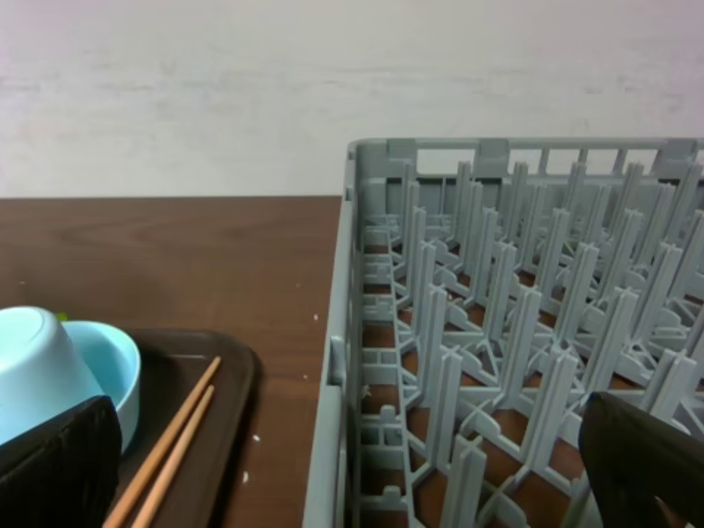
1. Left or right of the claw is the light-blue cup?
left
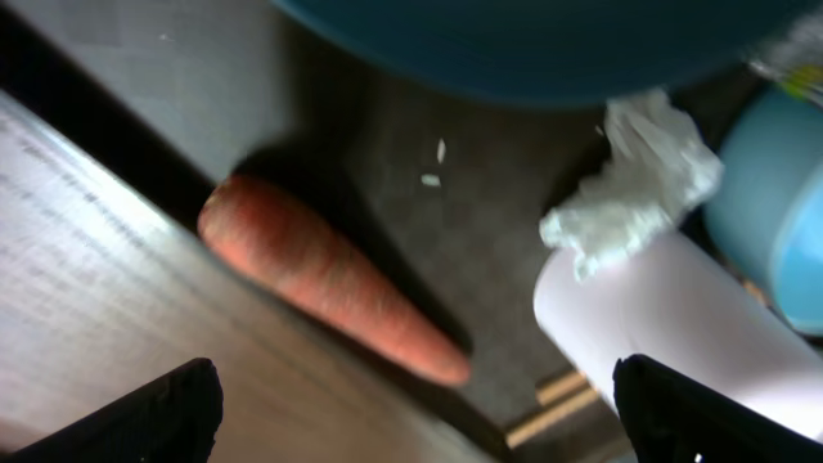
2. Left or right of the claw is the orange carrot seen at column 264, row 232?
left
